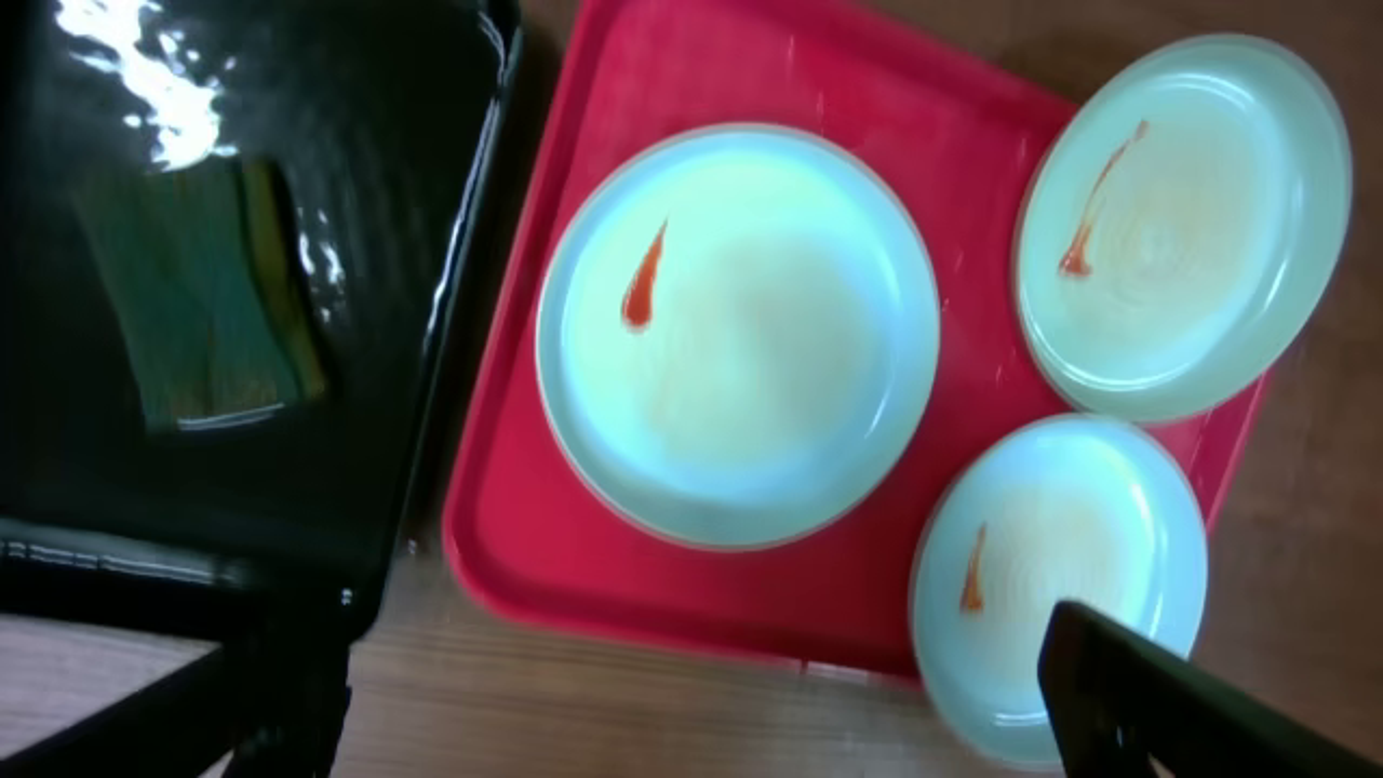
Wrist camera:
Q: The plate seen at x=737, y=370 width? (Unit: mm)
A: I'd estimate 189 mm.
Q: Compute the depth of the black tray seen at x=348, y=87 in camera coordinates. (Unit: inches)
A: The camera is 10.7 in from the black tray seen at x=348, y=87.
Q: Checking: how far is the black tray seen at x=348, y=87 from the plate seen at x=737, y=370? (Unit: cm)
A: They're about 19.8 cm apart.
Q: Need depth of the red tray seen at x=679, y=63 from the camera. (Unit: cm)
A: The red tray seen at x=679, y=63 sits about 30.0 cm away.
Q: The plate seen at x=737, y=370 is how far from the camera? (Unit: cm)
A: The camera is 32.7 cm from the plate seen at x=737, y=370.
